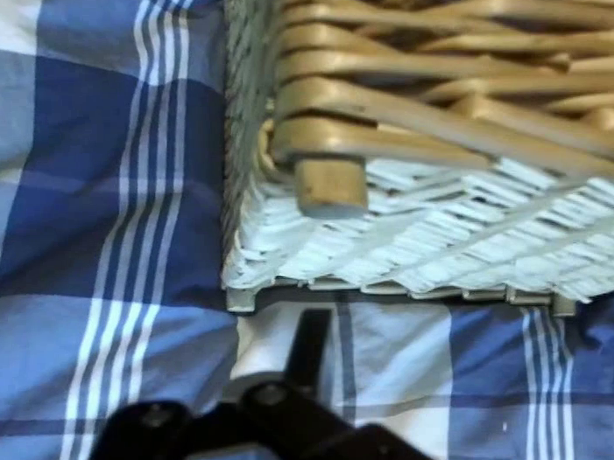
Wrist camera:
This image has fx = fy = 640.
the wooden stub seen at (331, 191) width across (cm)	1.7
